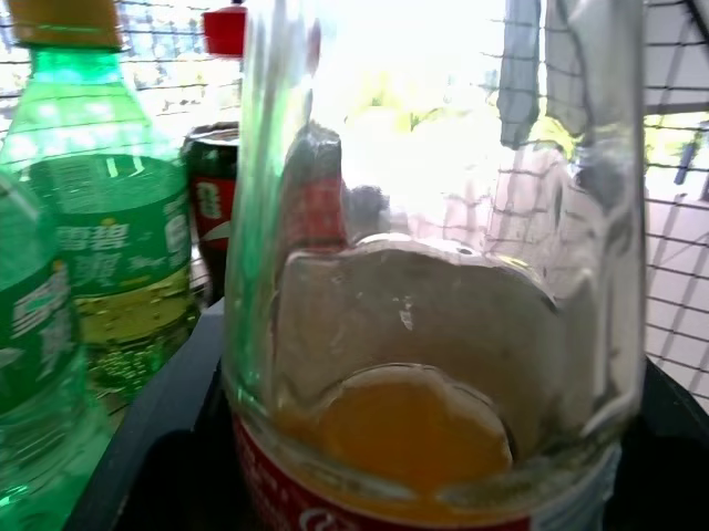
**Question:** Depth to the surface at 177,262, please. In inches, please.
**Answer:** The depth is 7 inches.

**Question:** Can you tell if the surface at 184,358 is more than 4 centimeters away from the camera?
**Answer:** yep

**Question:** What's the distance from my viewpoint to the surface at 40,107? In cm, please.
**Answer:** Looks like 15 centimeters.

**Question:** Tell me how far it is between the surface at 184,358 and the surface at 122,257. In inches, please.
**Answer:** I get 4 inches.

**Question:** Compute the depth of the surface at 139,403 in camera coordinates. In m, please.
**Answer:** That's 0.06 meters.

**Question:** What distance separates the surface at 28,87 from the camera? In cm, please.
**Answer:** 15 centimeters.

